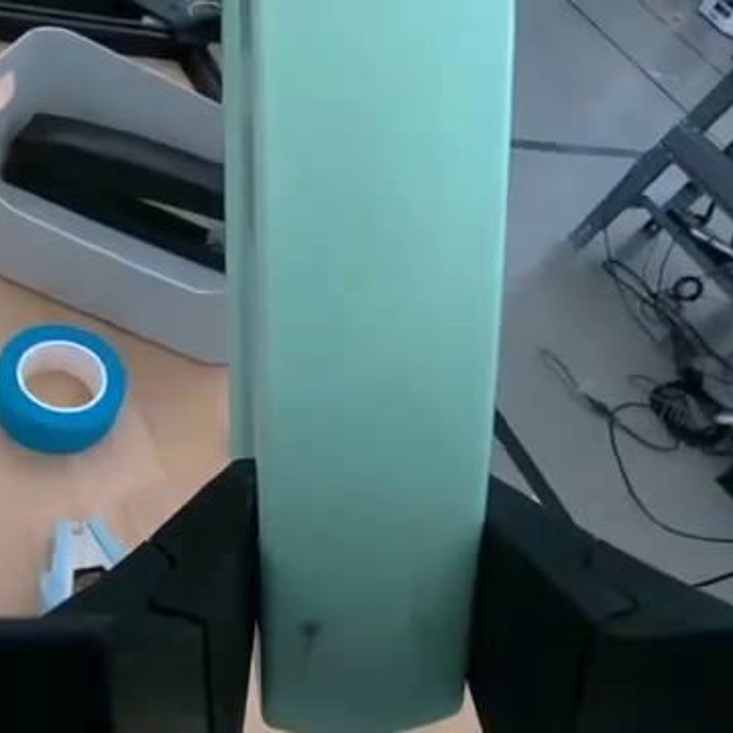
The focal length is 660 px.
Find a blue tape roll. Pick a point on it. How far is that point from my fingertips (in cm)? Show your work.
Where the fingertips would meet: pixel (346, 484), depth ~ 10.9 cm
Blue tape roll: pixel (49, 428), depth ~ 30.8 cm
Forward = object depth - fingertip depth = 30.8 - 10.9 = 19.9 cm
Right of the fingertips ~ -12.0 cm
Down from the fingertips ~ 0.8 cm
Straight-line distance = sqrt(forward**2 + right**2 + down**2) = sqrt(19.9**2 + (-12.0)**2 + 0.8**2) = 23.3 cm
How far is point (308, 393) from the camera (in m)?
0.076
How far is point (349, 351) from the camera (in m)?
0.075
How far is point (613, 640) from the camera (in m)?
0.056
